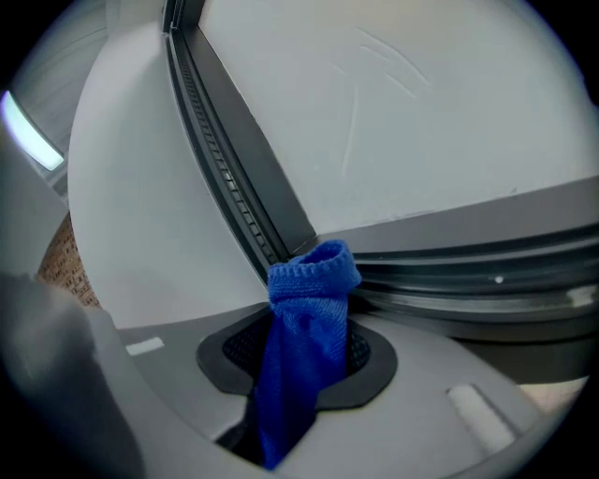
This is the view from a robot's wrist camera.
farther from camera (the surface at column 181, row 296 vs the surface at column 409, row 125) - the surface at column 181, row 296
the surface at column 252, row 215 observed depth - 171 mm
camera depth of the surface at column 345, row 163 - 123 mm
